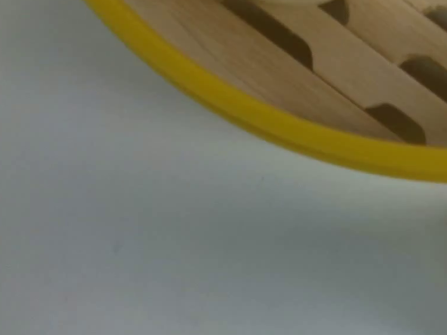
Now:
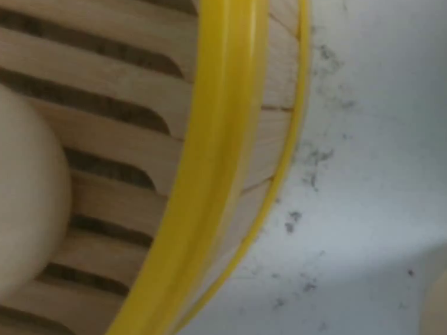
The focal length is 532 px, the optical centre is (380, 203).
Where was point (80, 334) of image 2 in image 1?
out of view
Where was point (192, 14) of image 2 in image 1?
out of view
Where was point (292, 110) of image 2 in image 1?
out of view
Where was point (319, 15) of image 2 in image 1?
out of view
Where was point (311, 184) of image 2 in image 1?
out of view
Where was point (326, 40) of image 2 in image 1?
out of view
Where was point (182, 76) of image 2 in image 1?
out of view
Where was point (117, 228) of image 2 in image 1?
out of view
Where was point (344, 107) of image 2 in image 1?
out of view
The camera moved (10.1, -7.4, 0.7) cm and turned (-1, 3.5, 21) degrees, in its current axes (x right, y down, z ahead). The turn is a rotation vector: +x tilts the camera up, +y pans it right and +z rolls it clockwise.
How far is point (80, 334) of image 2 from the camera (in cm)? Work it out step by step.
In image 1: out of view, so can't triangulate
Estimated depth ≈ 13.3 cm
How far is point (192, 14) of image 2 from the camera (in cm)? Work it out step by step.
In image 1: out of view, so can't triangulate
Estimated depth ≈ 12.1 cm
